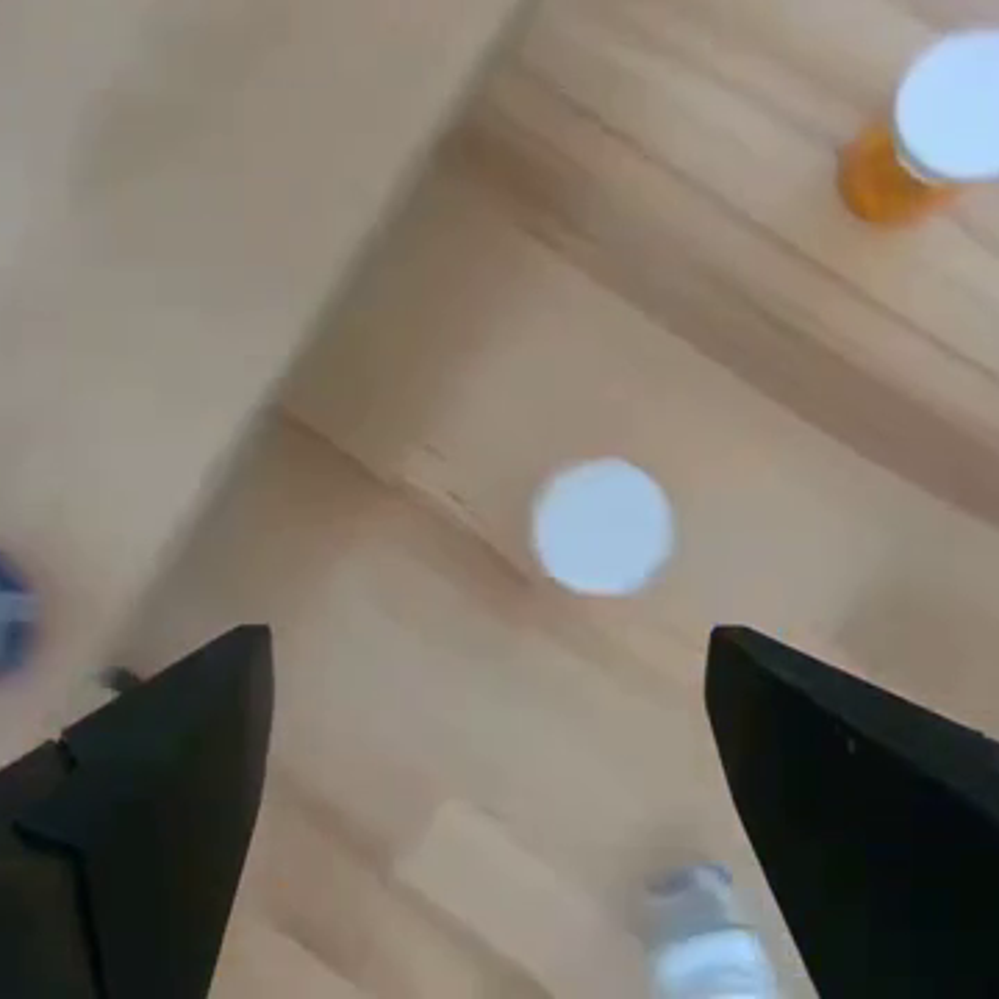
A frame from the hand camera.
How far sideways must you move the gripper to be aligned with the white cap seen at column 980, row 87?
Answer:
From here, 162mm right.
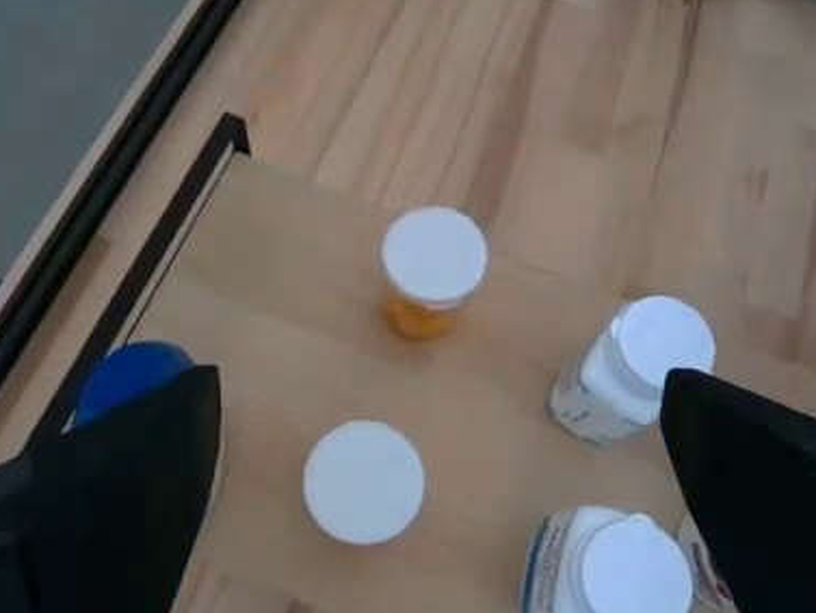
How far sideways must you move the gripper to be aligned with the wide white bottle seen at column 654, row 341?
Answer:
From here, 95mm right.
